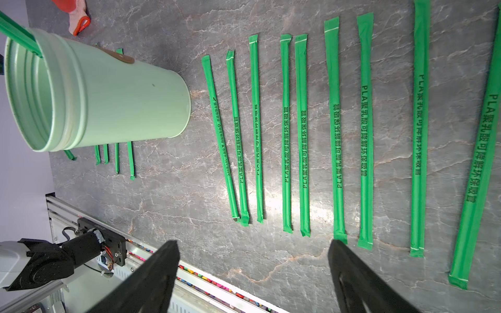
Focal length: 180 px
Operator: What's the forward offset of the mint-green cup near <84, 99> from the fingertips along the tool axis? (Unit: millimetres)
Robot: 99mm ahead.
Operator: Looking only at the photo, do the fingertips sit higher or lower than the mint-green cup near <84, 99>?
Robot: The fingertips are lower in the photo.
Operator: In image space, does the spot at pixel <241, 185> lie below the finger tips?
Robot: No.
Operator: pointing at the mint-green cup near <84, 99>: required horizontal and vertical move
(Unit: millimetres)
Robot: 154mm left and 56mm up.
